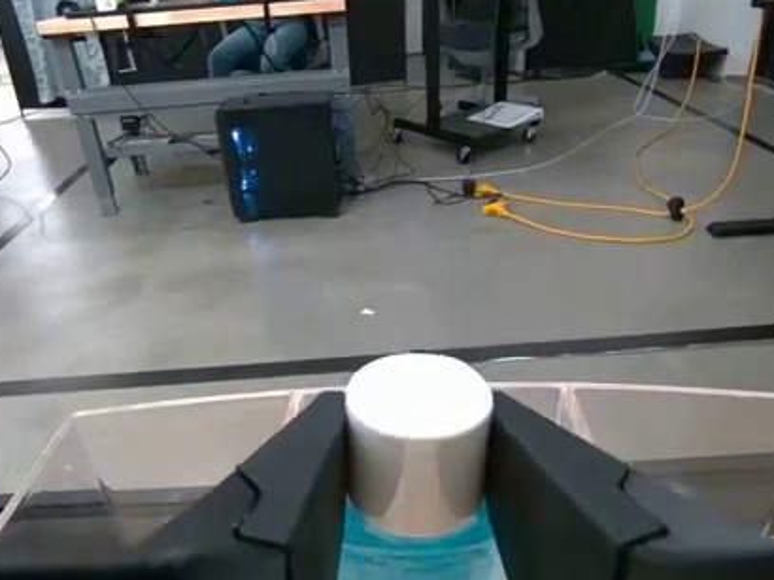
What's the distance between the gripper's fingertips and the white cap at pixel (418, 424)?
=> Approximately 2.0 cm
